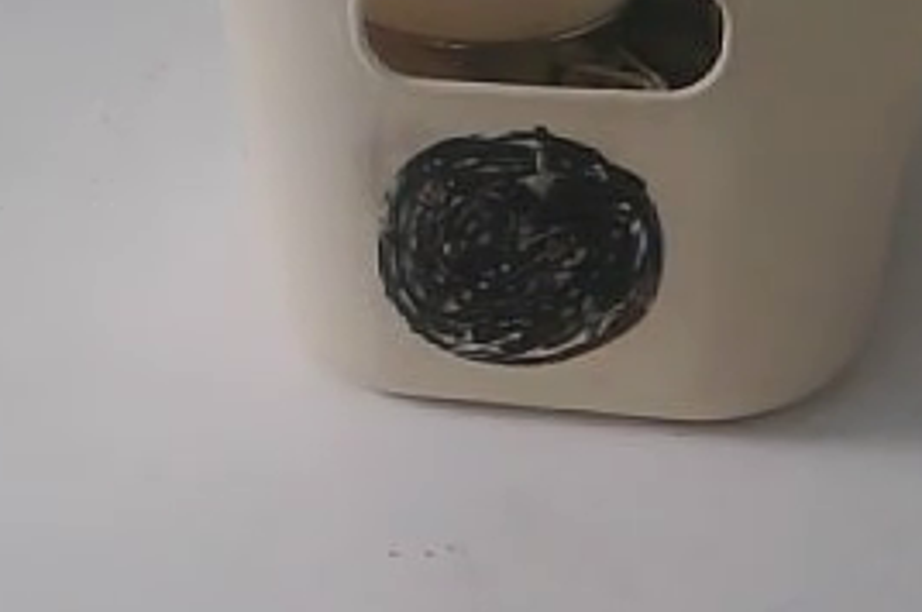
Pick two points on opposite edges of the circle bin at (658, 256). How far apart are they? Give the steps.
Real size ≈ 15.2 cm
Opposite edges: (239, 92), (920, 92)
Size in the image = 920 − 239 = 681 px
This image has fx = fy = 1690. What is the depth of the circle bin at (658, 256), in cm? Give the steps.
Depth = focal length × real size ÷ size in the image = 1690 × 15.2 ÷ 681 = 37.7 cm
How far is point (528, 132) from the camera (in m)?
0.369
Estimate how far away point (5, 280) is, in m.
0.496
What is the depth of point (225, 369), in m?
0.453
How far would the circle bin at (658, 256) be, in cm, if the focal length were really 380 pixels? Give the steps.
Depth = focal length × real size ÷ size in the image = 380 × 15.2 ÷ 681 = 8.5 cm
